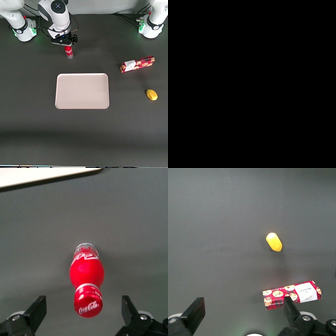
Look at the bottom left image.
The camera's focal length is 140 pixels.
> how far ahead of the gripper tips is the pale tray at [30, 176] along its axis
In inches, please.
I'd say 4.9 inches.
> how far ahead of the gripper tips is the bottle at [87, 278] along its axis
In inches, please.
I'd say 0.9 inches.
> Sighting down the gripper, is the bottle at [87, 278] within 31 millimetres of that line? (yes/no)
Yes.
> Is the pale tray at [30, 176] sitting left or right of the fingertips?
Looks like left.
